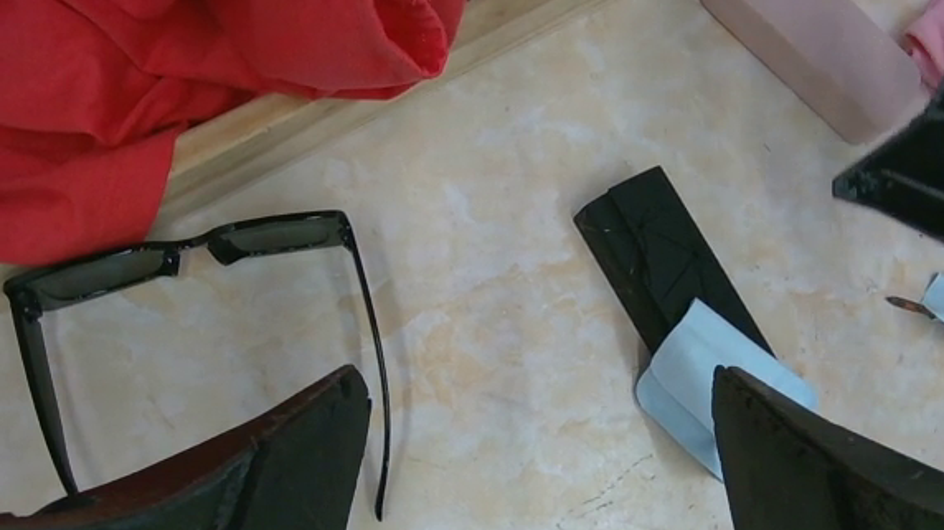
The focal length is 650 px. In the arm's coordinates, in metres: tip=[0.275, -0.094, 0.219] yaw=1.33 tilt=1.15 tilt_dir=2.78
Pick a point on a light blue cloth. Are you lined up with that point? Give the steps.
Light blue cloth: pixel (672, 392)
Going straight down, the gripper lands at: (445, 435)
Gap right in the image ≈ 0.121 m
Gap up in the image ≈ 0.024 m
Image right, in the arm's axes = (cos(yaw), sin(yaw)) = (cos(1.33), sin(1.33)) = (0.238, 0.971)
Image up, in the arm's axes = (-sin(yaw), cos(yaw)) = (-0.971, 0.238)
Move = gap right · image right + gap up · image up = 0.121 · (0.238, 0.971) + 0.024 · (-0.971, 0.238) = (0.005, 0.123) m
Goal = tip + move = (0.275, -0.094) + (0.005, 0.123) = (0.280, 0.029) m
Length of the move = √(0.005² + 0.123²) = 0.123 m
Lined up (within 0.02 m)? 0.123 ≥ 0.02, so no
